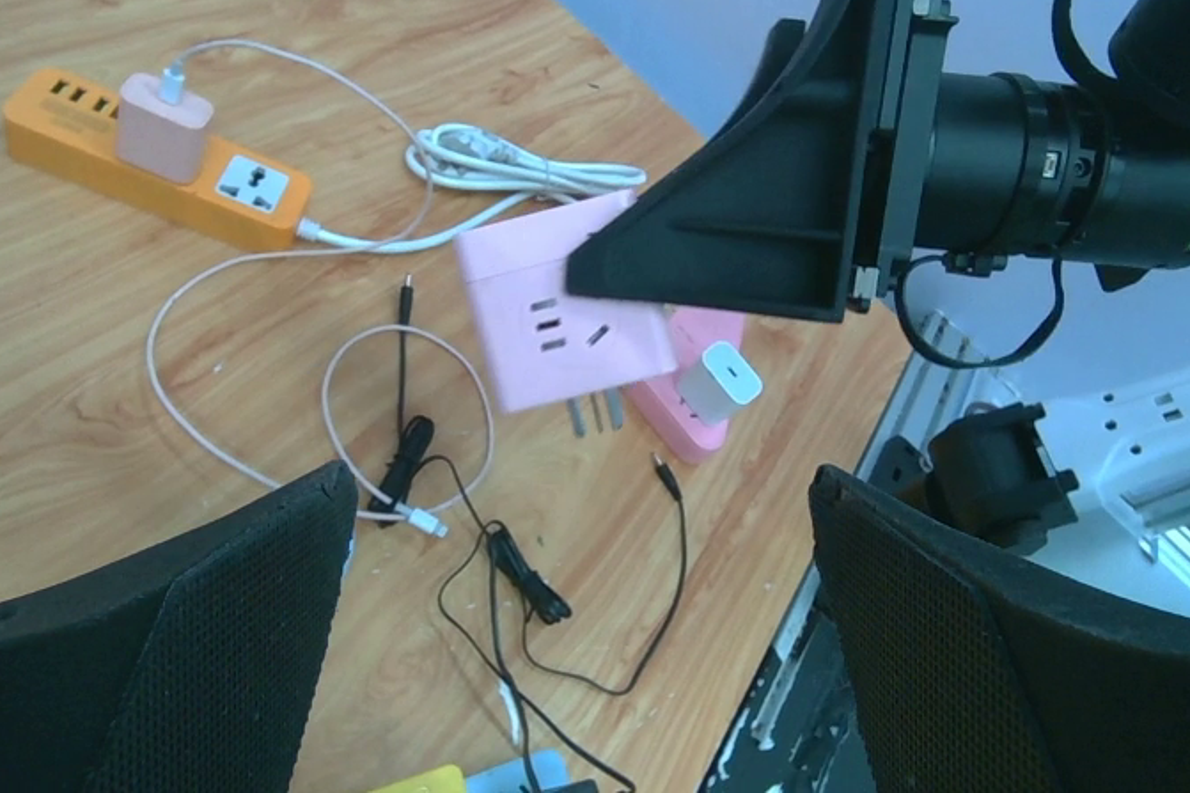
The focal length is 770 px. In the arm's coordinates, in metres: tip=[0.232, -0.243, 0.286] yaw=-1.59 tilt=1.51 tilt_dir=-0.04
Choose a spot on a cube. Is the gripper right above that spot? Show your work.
Cube: at (559, 323)
Spot straight below the gripper: (331, 733)
Error right in the image ~ 0.014 m
Error up in the image ~ 0.077 m
Image right, in the arm's axes = (cos(yaw), sin(yaw)) = (cos(-1.59), sin(-1.59)) = (-0.019, -1.000)
Image up, in the arm's axes = (-sin(yaw), cos(yaw)) = (1.000, -0.019)
Move = error right * image right + error up * image up = 0.014 * (-0.019, -1.000) + 0.077 * (1.000, -0.019) = (0.077, -0.015) m
Target = tip + move = (0.232, -0.243) + (0.077, -0.015) = (0.309, -0.258) m
Length of the move = sqrt(0.077**2 + (-0.015)**2) = 0.078 m
Lined up (within 0.02 m)? 0.078 >= 0.02, so no
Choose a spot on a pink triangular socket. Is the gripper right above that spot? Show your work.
Pink triangular socket: at (696, 407)
Spot straight below the gripper: (331, 733)
Error right in the image ~ 0.187 m
Error up in the image ~ 0.213 m
Image right, in the arm's axes = (cos(yaw), sin(yaw)) = (cos(-1.59), sin(-1.59)) = (-0.019, -1.000)
Image up, in the arm's axes = (-sin(yaw), cos(yaw)) = (1.000, -0.019)
Move = error right * image right + error up * image up = 0.187 * (-0.019, -1.000) + 0.213 * (1.000, -0.019) = (0.209, -0.191) m
Target = tip + move = (0.232, -0.243) + (0.209, -0.191) = (0.441, -0.434) m
Length of the move = sqrt(0.209**2 + (-0.191)**2) = 0.283 m
Lined up (within 0.02 m)? 0.283 >= 0.02, so no
